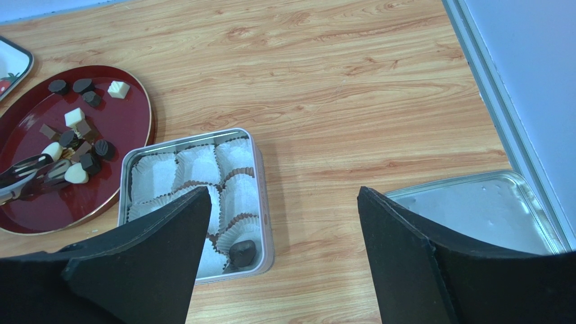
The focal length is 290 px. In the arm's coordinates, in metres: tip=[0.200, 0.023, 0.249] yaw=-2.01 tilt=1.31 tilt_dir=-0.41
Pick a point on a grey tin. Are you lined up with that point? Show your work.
Grey tin: at (217, 137)
Where the gripper would land if it went straight down: (310, 252)
Error right in the picture ≈ -0.122 m
Error up in the picture ≈ 0.151 m
Picture right, in the arm's axes = (cos(yaw), sin(yaw)) = (cos(-2.01), sin(-2.01)) = (-0.425, -0.905)
Picture up, in the arm's axes = (-sin(yaw), cos(yaw)) = (0.905, -0.425)
Move = error right × picture right + error up × picture up = -0.122 × (-0.425, -0.905) + 0.151 × (0.905, -0.425) = (0.189, 0.046) m
Target = tip + move = (0.200, 0.023) + (0.189, 0.046) = (0.389, 0.069) m
Distance to move = √(0.189² + 0.046²) = 0.195 m
Lined up (within 0.02 m)? 0.195 ≥ 0.02, so no
